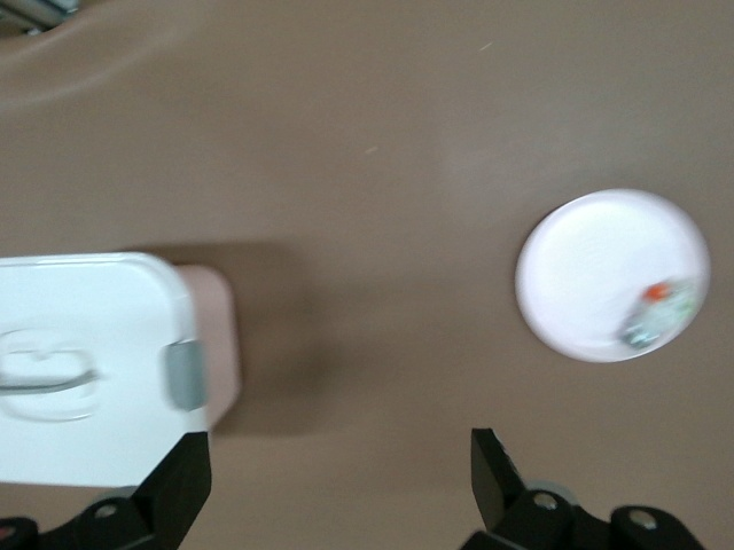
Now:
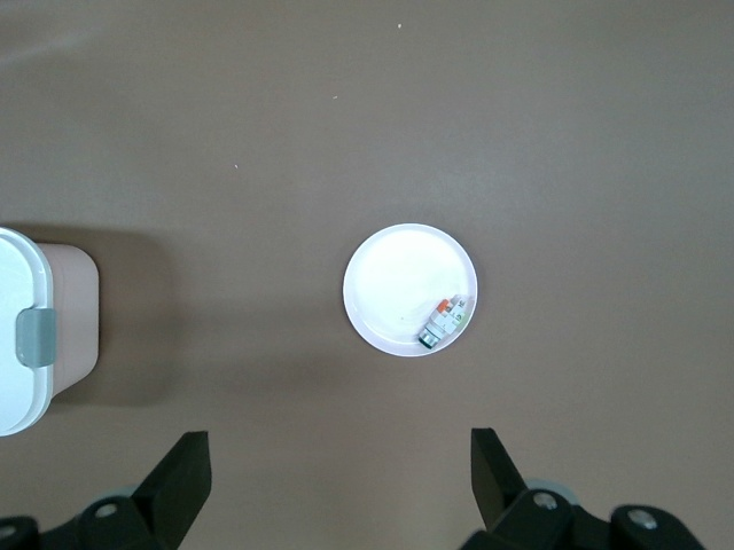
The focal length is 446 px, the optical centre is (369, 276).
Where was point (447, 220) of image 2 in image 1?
[649, 182]
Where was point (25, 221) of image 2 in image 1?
[148, 244]
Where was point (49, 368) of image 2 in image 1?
[205, 408]
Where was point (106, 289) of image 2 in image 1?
[239, 309]
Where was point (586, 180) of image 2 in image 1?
out of view
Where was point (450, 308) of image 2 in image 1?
[664, 296]
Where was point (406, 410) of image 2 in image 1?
[608, 427]
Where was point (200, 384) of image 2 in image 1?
[352, 408]
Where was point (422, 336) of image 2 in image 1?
[625, 333]
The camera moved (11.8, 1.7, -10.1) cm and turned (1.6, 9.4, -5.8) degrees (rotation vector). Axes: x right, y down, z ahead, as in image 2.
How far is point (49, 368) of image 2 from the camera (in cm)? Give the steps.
Same point in image 1: (205, 408)
Lens distortion: small
Without the rotation = (205, 408) rotated by (-1.6, -9.4, 5.8) degrees = (99, 410)
Shift in x = 99 - 49 = 50 px
Pixels from centre = 99 - 369 = -270 px
Depth = (focal length * move right - pixels from centre * move ahead) / shift = (446 * 11.8 - (-270) * (-10.1)) / 50 = (5262.8 - 2727) / 50 = 2535.8 / 50 = 50.7 cm
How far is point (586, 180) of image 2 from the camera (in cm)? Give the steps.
Same point in image 1: out of view, so can't triangulate
Depth by eye: about 60.8 cm
